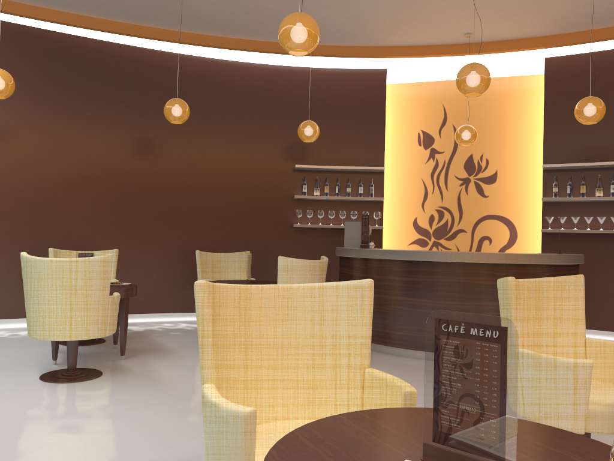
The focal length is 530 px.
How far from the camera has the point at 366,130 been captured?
26.3 ft

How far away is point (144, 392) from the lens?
13.1 feet

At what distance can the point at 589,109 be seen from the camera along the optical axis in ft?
18.2

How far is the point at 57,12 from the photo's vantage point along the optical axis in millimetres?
6728

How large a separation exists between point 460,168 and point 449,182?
263mm

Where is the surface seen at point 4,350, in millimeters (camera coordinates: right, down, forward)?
(-2999, 1192, 5271)

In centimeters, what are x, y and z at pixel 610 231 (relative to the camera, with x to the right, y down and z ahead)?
(384, 1, 673)

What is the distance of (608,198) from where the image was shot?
6.75 metres

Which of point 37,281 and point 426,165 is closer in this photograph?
point 37,281

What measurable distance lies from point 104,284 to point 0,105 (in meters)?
3.78

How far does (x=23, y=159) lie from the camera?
670 cm

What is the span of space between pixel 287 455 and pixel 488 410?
0.45 m

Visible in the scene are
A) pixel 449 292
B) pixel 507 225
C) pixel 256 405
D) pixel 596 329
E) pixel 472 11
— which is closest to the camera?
pixel 256 405

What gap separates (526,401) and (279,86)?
640 centimetres

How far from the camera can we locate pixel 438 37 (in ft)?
23.9

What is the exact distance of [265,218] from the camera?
26.0 feet

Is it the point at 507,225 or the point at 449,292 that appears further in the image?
the point at 507,225

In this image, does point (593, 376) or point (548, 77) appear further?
point (548, 77)

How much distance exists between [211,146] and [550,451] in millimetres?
6992

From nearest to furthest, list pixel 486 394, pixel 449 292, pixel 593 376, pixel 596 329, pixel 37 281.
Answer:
pixel 486 394
pixel 593 376
pixel 37 281
pixel 449 292
pixel 596 329

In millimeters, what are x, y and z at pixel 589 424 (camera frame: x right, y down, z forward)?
(1249, 856, 2354)

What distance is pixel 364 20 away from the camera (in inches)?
267

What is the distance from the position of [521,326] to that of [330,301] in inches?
51.8
